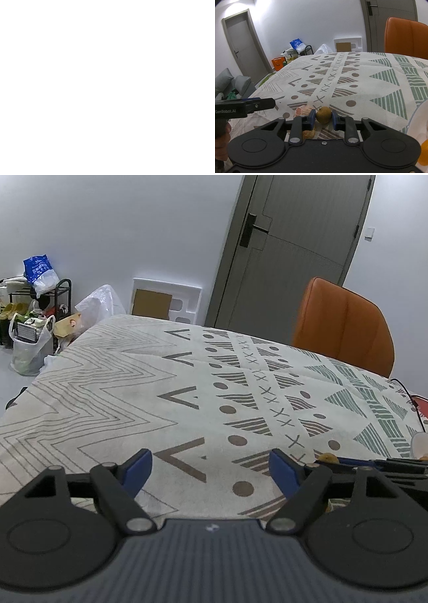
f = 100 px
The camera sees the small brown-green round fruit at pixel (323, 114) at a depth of 13.4 centimetres.
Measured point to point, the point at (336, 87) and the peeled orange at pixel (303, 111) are 9.3 centimetres apart.
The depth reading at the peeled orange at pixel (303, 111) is 17.2 centimetres.
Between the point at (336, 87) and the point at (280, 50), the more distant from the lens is the point at (280, 50).
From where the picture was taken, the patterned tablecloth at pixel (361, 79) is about 22.3 centimetres away.
